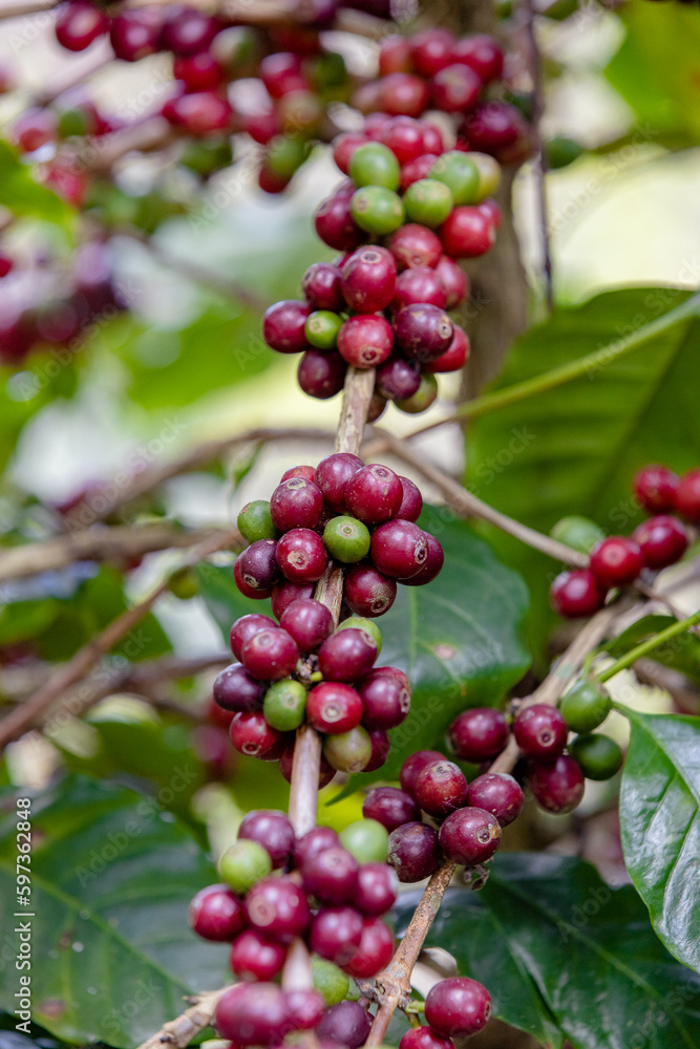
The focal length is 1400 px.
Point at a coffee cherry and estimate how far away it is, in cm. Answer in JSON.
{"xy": [458, 1007], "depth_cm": 29.1}
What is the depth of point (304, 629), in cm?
29.1
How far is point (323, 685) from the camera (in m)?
0.29
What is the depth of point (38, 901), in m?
0.43
